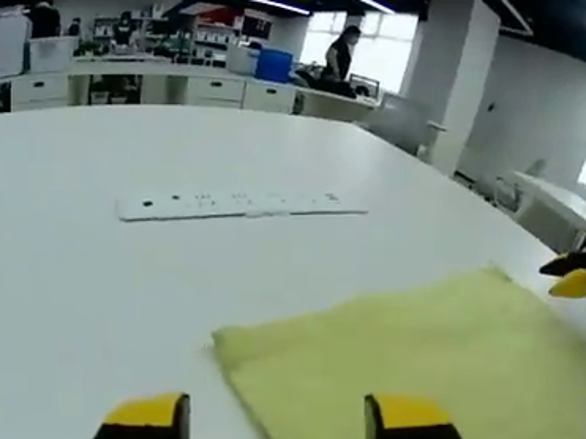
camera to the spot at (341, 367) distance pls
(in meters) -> 0.188 m
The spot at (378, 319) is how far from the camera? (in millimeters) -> 236 mm
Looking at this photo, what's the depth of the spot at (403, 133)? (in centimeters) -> 260.2 cm
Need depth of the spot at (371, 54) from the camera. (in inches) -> 203.7 in
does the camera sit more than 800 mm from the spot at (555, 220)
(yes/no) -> Yes
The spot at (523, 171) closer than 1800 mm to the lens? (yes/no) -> No
